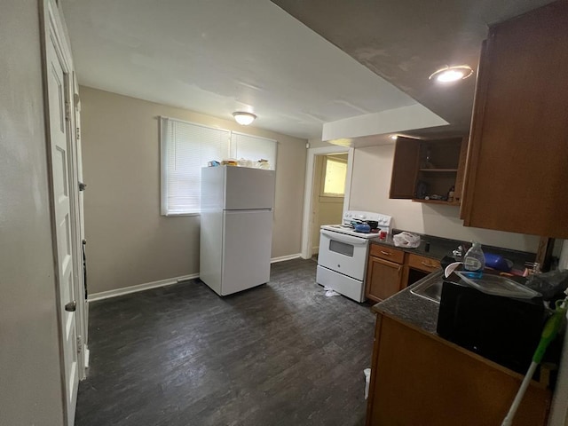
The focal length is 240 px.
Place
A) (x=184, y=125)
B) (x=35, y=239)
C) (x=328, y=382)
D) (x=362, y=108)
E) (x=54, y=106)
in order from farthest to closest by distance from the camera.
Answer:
(x=184, y=125), (x=362, y=108), (x=328, y=382), (x=54, y=106), (x=35, y=239)

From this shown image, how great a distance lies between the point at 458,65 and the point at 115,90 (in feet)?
9.65

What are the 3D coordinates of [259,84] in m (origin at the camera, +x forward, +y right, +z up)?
(2.10, -0.21, 1.11)

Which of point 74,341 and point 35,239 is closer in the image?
point 35,239

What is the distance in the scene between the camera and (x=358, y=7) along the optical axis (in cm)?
90

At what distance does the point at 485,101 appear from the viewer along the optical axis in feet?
2.90

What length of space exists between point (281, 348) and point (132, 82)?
2.78 m

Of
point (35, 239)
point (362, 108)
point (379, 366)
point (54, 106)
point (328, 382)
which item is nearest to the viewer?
point (35, 239)

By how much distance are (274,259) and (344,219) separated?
1498 millimetres

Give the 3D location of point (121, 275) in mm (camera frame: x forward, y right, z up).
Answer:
(2814, -1899, -730)

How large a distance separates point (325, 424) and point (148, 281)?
8.30 feet

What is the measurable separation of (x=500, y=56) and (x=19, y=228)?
1534mm

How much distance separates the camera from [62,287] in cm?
102

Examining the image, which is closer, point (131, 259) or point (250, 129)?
point (131, 259)

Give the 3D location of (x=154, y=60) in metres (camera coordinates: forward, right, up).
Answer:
(1.81, -0.97, 1.14)

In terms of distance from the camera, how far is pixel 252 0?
1.15m

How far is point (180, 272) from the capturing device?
10.7 feet

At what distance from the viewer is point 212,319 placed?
2469 millimetres

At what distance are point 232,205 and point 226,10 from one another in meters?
1.86

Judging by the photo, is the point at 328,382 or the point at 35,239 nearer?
the point at 35,239

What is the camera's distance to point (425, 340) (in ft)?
3.72

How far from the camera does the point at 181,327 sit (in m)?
2.30

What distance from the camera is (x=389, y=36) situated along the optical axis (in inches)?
41.5
